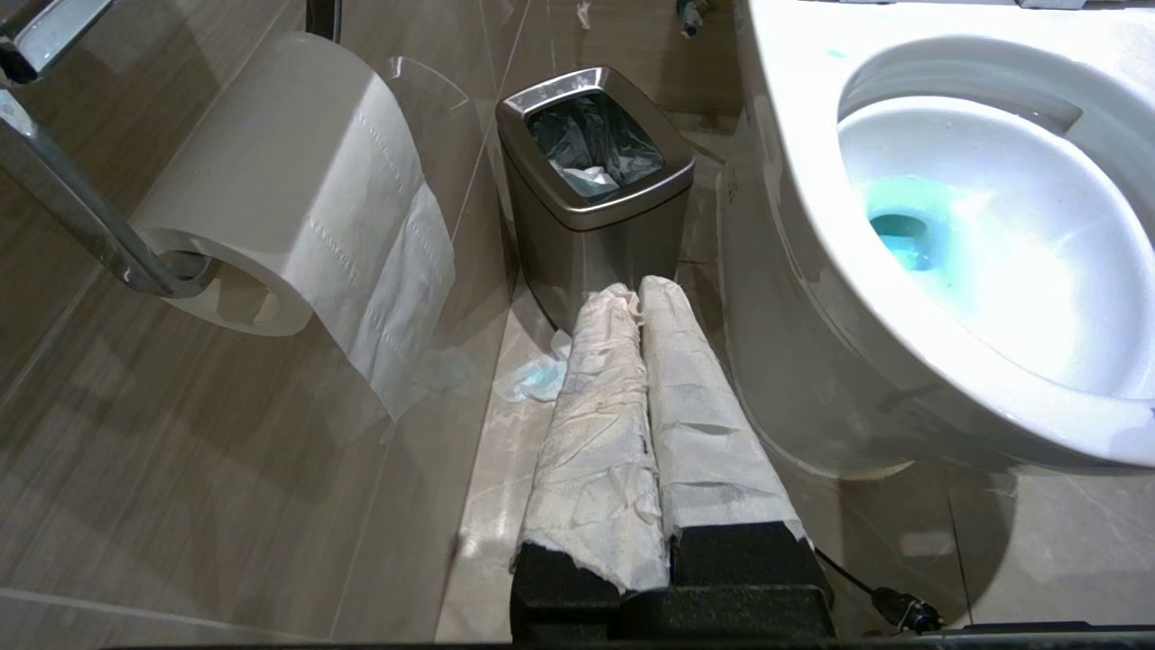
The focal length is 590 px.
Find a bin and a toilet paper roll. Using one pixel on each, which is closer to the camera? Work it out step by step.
Bin: pixel (595, 219), depth: about 62.7 cm
Toilet paper roll: pixel (291, 192), depth: about 20.3 cm
Comparison: 20.3 < 62.7
Closer: toilet paper roll
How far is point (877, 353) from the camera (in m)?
0.405
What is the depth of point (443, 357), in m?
0.639
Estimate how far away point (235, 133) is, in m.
0.204
